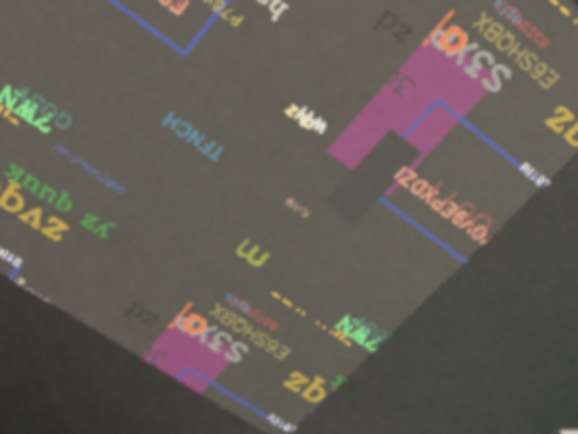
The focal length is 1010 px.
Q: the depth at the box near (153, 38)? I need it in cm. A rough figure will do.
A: 21 centimeters.
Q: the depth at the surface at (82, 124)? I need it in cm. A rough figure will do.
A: 22 centimeters.
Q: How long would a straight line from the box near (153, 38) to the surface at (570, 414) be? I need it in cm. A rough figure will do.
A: 20 centimeters.
